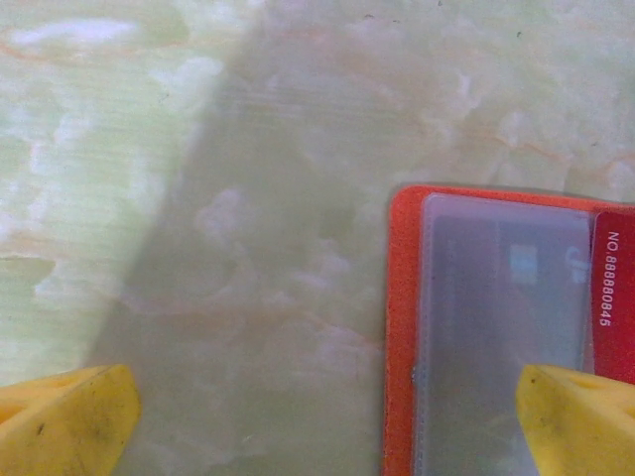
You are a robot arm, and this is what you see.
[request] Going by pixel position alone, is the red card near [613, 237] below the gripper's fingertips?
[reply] No.
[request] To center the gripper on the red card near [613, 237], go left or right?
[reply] Right.
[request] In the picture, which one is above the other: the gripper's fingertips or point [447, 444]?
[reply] The gripper's fingertips.
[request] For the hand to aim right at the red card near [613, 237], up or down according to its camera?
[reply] Up.
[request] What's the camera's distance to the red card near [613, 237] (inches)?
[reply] 4.4 inches.
